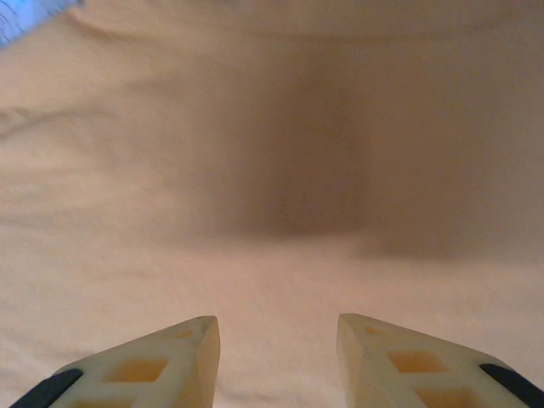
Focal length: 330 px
Point (390, 310) appears at a camera distance of 12.0 cm.
From the viewpoint of this photo, point (229, 301) is 12.9 cm away.
Along the camera's viewing axis, point (133, 136) is 12.4 cm out.
From the look of it, point (299, 208) is 11.9 cm from the camera.
The segment joining point (133, 136) and point (390, 310) has a length of 11.5 cm.
The actual distance between point (405, 85) and point (489, 96) is close to 2.6 cm.
In camera coordinates, point (302, 202) has a depth of 11.8 cm.
Going straight from point (299, 208) to point (229, 301) covers 4.6 cm.
